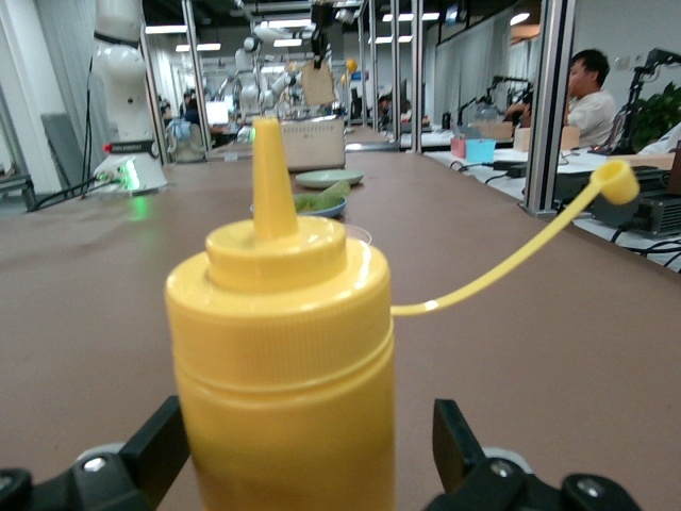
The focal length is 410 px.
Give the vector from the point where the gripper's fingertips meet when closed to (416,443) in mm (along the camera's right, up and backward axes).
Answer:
(58, -59, -98)

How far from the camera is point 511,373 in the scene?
0.325 meters

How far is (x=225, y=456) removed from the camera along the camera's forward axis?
0.105 metres

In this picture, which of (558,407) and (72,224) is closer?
(558,407)

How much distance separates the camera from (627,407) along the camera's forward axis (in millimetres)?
283

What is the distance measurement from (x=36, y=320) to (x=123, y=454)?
0.437m

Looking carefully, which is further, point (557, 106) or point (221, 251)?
point (557, 106)

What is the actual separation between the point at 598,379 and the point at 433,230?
0.418 metres

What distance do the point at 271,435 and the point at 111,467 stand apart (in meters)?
0.044

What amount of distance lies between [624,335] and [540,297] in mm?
94

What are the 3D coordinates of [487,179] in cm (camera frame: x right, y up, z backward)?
(41.9, 22.6, -118.9)

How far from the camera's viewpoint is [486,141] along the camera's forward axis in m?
1.587

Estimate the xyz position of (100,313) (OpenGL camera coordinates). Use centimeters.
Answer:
(-27.5, -6.4, -46.4)

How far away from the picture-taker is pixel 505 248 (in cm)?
60.4

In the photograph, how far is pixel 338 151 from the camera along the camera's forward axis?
1.435 m

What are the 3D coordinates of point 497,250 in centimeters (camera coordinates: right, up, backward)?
(22.4, 1.0, -59.6)

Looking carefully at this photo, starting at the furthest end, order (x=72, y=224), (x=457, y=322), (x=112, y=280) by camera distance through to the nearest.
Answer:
(x=72, y=224), (x=112, y=280), (x=457, y=322)

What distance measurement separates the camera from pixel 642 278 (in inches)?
18.94

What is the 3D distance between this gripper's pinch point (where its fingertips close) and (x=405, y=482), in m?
0.110

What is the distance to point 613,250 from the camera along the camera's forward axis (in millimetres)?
574

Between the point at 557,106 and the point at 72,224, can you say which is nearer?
the point at 557,106

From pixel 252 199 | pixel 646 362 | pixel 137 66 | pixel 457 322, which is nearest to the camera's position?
pixel 646 362

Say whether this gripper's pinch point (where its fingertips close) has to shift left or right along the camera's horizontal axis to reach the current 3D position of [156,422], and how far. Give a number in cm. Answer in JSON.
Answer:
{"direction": "left", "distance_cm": 4.7}

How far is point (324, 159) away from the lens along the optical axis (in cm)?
143.5

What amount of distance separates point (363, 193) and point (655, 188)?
23.38 inches

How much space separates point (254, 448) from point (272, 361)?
0.083ft

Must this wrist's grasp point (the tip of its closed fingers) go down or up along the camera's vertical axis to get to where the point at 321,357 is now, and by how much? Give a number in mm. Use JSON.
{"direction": "up", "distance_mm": 37}
